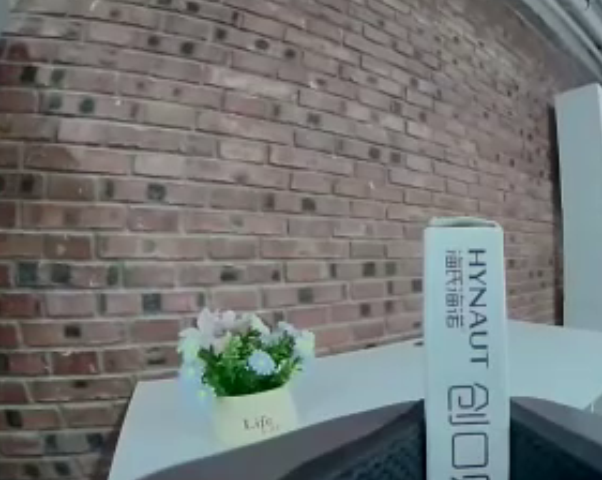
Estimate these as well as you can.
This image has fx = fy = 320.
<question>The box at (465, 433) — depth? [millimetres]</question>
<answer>Around 69 mm</answer>
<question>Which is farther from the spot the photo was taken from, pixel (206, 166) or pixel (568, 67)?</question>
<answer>Pixel (568, 67)</answer>
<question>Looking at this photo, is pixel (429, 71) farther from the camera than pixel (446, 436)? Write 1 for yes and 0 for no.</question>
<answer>1</answer>
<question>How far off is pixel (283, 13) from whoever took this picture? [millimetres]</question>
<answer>Around 851 mm</answer>
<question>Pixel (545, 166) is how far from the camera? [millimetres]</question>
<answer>Around 1289 mm</answer>
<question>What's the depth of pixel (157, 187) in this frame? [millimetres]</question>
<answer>Around 756 mm</answer>
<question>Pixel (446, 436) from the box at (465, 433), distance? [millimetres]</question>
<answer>Around 5 mm</answer>
